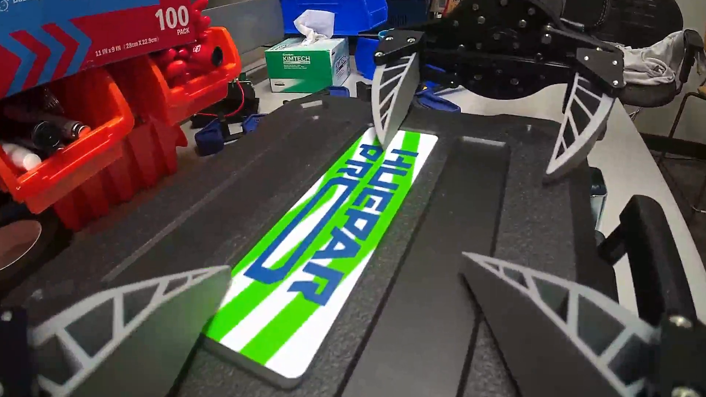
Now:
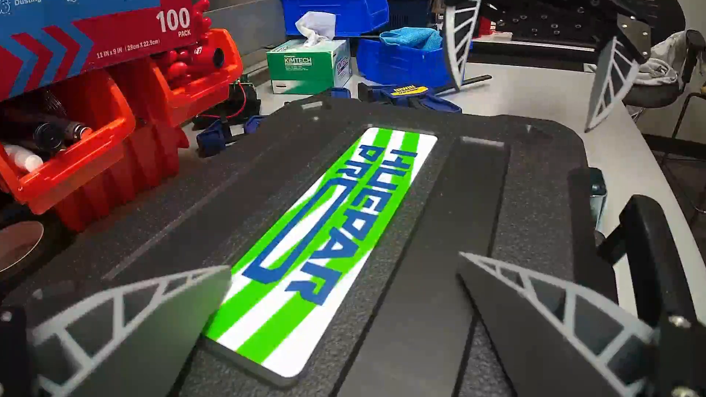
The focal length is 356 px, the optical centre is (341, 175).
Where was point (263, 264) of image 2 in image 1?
[265, 265]
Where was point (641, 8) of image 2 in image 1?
[639, 9]
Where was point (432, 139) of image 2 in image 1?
[433, 139]
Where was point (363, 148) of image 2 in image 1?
[364, 148]
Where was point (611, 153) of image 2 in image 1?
[610, 153]
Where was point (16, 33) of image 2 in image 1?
[15, 31]
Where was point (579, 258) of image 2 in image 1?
[581, 259]
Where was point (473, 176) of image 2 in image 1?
[474, 175]
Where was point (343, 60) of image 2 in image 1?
[342, 58]
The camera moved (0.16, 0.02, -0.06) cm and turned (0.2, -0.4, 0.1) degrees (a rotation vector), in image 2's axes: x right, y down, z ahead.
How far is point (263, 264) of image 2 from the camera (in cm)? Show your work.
Same point in image 1: (265, 265)
Lens distortion: small
Corrected for the turn = (265, 265) rotated by (-0.2, 0.4, -0.1) degrees = (268, 266)
Disparity in x = 268 - 263 = 5 px, too small to triangulate
Depth ≈ 12.1 cm
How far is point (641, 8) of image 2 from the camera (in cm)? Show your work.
Same point in image 1: (639, 9)
Lens distortion: too large to triangulate
Depth ≈ 144.8 cm
